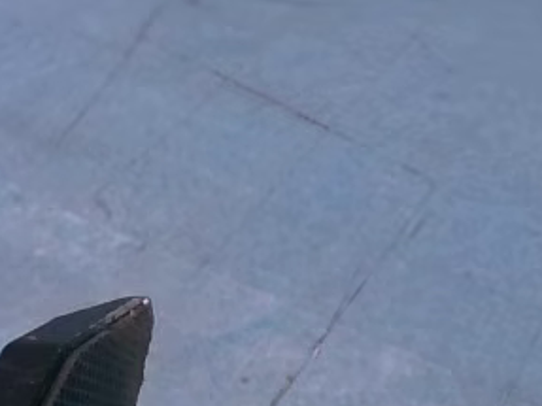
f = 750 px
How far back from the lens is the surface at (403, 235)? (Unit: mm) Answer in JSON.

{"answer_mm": 168}

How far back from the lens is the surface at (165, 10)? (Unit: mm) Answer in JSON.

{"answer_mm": 262}

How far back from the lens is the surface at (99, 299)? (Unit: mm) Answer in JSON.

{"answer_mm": 164}

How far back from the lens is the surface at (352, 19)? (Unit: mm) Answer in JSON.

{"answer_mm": 249}

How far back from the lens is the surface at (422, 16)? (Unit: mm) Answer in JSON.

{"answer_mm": 247}

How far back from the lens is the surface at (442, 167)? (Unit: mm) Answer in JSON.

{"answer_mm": 187}

